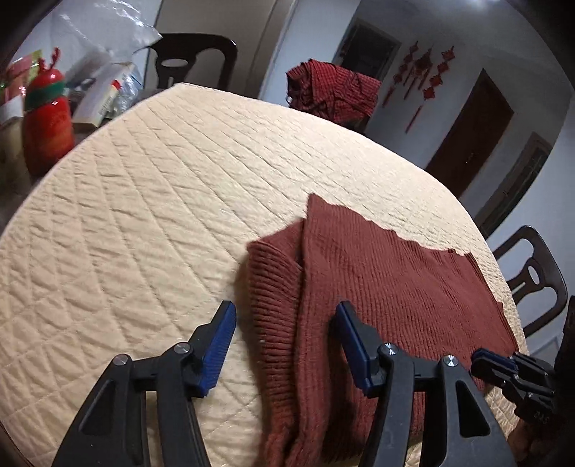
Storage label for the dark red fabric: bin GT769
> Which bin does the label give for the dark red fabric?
The label says it goes in bin GT769.
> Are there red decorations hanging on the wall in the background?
Yes, there are
> Nearer to camera: the point located at (377,295), or the point located at (273,287)?
point located at (273,287)
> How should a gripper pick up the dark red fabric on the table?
Pinch a raised fold gently
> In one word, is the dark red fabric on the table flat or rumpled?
Rumpled
